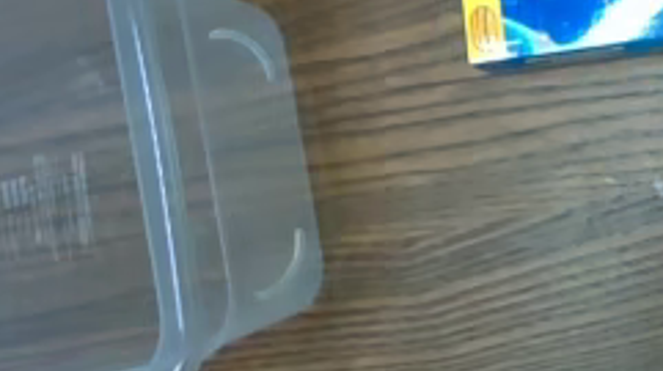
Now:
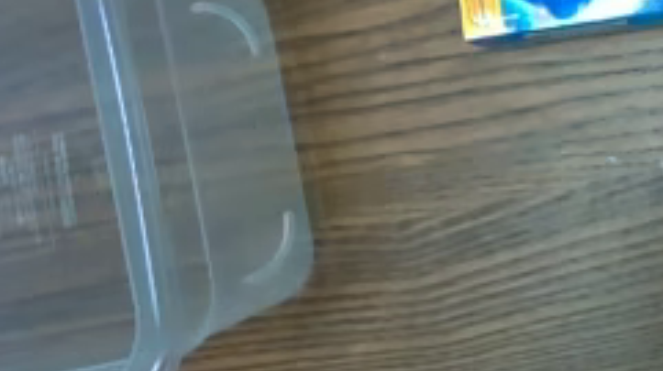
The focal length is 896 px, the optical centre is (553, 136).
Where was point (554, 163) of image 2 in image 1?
[553, 183]
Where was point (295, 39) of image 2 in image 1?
[308, 64]
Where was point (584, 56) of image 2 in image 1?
[583, 81]
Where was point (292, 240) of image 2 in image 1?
[303, 257]
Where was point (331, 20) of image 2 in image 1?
[342, 46]
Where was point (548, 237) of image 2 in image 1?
[547, 254]
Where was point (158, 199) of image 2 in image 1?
[181, 207]
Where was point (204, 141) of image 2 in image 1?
[223, 156]
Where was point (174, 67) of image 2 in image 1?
[196, 85]
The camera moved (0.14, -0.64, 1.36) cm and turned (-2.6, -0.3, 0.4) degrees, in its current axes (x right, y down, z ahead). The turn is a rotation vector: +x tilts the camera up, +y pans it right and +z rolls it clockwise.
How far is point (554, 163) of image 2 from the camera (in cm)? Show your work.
In image 1: (553, 183)
Lens distortion: small
Corrected for the turn = (553, 183) rotated by (2.6, 0.3, -0.4) degrees = (558, 142)
Shift in y = 142 − 163 = -21 px
Pixels from centre = 142 − 136 = 6 px
Depth = (focal length × move down − pixels from centre × move ahead) ÷ shift = (896 × (-0.64) − 6 × 1.36) ÷ (-21) = (-573.44 − 8.16) ÷ (-21) = -581.6 ÷ (-21) = 27.7 cm
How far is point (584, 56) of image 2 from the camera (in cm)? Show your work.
In image 1: (583, 81)
Lens distortion: small
Corrected for the turn = (583, 81) rotated by (2.6, 0.3, -0.4) degrees = (587, 40)
Shift in y = 40 − 56 = -16 px
Pixels from centre = 40 − 136 = -96 px
Depth = (focal length × move down − pixels from centre × move ahead) ÷ shift = (896 × (-0.64) − (-96) × 1.36) ÷ (-16) = (-573.44 − (-130.56)) ÷ (-16) = -442.88 ÷ (-16) = 27.7 cm
